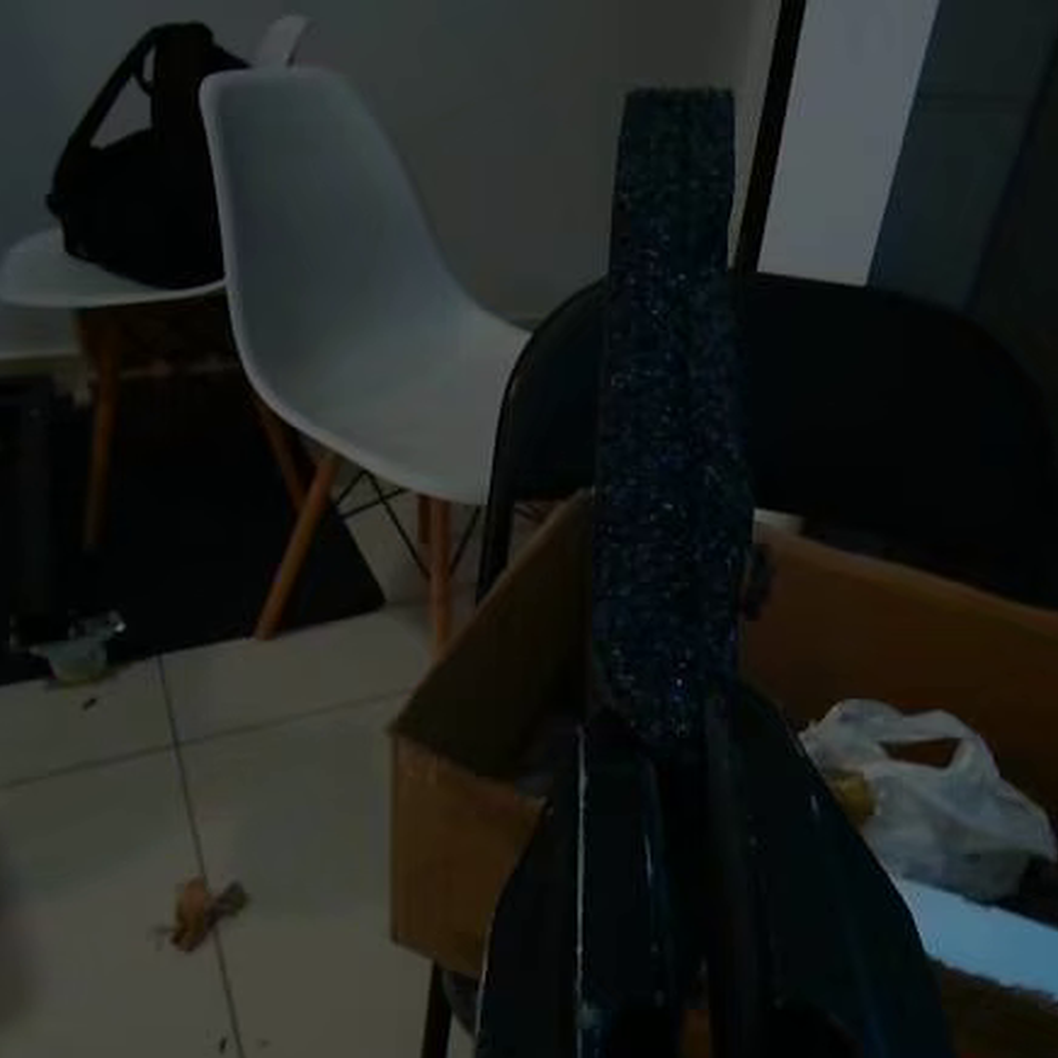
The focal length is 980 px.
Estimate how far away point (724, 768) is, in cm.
8.8
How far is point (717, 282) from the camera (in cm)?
13.8
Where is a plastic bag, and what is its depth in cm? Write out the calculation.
Location: (950, 826)
Edge pixels: (852, 702), (1008, 893)
Size in the image = √((1008 - 852)² + (893 - 702)²) = 247 px
True size ≈ 15.1 cm
Distance = focal length × true size / size in the image = 980 × 15.1 / 247 = 59.9 cm
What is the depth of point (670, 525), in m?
0.11
